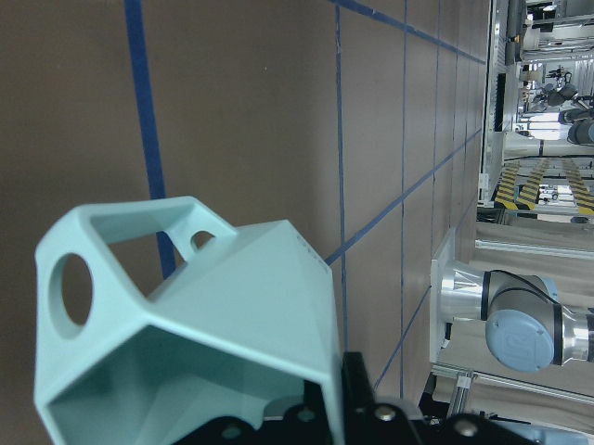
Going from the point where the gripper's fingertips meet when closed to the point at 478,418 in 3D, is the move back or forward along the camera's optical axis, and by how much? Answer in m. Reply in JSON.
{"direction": "back", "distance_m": 0.053}

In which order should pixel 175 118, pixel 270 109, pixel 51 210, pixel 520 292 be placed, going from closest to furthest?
1. pixel 51 210
2. pixel 175 118
3. pixel 270 109
4. pixel 520 292

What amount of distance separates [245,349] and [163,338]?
0.068 metres

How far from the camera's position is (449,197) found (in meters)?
1.090

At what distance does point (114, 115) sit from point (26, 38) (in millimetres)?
45

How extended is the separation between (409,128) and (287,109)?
1.265 feet

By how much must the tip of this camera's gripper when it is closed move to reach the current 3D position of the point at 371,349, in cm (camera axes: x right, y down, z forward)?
(8.5, 11.3, 42.3)

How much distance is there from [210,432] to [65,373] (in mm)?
39

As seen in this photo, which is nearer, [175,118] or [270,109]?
[175,118]

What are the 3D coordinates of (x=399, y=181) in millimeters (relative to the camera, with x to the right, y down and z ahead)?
(149, -64, 640)

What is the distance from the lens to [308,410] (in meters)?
0.114

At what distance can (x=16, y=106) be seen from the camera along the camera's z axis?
0.155 metres

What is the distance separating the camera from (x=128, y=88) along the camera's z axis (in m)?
0.198

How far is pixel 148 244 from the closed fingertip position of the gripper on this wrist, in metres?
0.115

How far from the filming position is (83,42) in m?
0.176

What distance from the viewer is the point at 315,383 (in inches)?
5.17

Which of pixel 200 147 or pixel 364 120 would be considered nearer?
pixel 200 147

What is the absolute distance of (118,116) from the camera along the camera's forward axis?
0.638 ft

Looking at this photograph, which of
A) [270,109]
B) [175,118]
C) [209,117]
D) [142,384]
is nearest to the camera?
[142,384]

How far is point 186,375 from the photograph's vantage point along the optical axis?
0.553 ft

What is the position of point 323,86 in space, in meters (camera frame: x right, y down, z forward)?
(0.021, -0.122, 0.382)

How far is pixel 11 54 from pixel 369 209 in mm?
421

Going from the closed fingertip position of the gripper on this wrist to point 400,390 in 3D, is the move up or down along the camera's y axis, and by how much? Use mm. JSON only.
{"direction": "down", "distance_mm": 239}

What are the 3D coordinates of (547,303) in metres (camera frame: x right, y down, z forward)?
(0.487, 0.156, 0.846)

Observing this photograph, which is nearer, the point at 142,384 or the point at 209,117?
the point at 142,384

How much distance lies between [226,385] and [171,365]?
25 millimetres

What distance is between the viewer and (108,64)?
18.7cm
